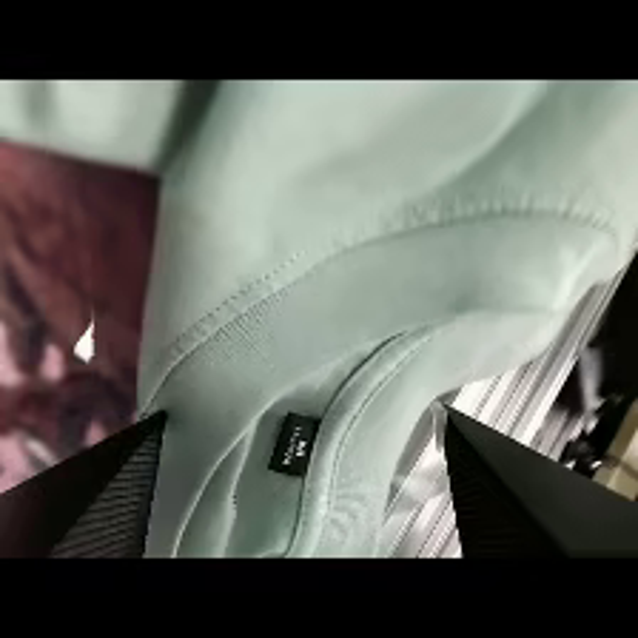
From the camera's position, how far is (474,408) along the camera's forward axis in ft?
1.259

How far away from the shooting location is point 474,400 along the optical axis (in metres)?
0.379

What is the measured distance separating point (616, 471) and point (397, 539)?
37.4 centimetres

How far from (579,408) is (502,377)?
0.168m

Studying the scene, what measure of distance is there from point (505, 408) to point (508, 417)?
0.043ft

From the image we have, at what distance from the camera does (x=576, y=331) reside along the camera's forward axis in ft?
1.495

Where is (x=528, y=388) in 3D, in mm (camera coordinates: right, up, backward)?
(151, -38, -446)

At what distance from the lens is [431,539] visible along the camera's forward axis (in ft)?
1.370

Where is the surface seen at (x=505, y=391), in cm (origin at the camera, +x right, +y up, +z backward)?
(12.7, -3.8, -41.7)

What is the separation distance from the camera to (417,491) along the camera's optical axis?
14.40 inches

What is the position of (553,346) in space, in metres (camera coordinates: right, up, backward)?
(0.170, -0.011, -0.453)

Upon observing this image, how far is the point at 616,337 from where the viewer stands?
0.477m

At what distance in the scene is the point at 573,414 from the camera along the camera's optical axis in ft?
1.750

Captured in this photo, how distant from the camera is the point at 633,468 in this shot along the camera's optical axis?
2.159 feet

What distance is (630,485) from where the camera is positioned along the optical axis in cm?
66.0
